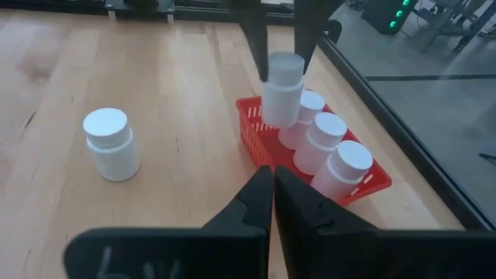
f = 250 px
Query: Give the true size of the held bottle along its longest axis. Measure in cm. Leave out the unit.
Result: 7.7
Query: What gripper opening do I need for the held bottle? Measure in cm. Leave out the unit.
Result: 3.9
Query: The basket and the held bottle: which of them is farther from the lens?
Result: basket
